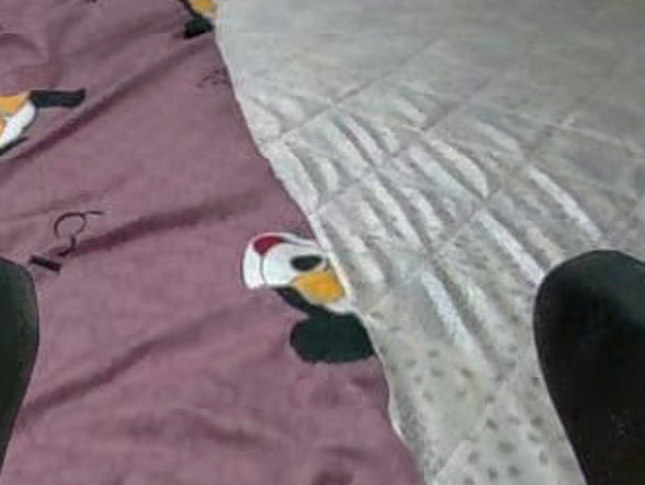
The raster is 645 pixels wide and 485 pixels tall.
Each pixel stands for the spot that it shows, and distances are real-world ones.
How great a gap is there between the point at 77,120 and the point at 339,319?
29.6cm

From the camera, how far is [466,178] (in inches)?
26.31

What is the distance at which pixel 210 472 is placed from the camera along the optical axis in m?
0.354

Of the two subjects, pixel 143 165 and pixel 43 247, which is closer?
pixel 43 247

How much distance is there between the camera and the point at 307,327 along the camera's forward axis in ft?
1.500

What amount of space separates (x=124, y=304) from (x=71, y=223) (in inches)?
3.38

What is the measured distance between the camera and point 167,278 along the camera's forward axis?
0.474 metres

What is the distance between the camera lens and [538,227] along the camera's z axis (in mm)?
619

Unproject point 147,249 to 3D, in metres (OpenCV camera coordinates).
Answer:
(-0.111, 0.004, 0.495)

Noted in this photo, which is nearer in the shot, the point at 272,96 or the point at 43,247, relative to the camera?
the point at 43,247

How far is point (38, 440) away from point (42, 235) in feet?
0.537

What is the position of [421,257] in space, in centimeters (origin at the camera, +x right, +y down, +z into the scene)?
(6.7, 1.1, 56.8)

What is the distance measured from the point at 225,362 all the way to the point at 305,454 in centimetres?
7.5

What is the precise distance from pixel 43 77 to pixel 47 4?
0.603ft

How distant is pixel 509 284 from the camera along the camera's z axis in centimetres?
55.3

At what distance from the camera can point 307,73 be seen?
82.0 cm

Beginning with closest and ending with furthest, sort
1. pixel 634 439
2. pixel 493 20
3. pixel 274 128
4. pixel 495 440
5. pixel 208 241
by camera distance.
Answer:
pixel 634 439 < pixel 495 440 < pixel 208 241 < pixel 274 128 < pixel 493 20

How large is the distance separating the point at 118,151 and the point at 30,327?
1.689ft

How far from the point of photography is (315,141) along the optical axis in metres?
0.696

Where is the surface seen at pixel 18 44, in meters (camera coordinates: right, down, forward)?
(-0.280, -0.182, 0.710)

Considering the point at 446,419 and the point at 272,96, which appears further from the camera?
the point at 272,96

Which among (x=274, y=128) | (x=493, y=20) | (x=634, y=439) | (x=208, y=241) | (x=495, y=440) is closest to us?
(x=634, y=439)

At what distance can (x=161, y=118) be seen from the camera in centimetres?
64.8
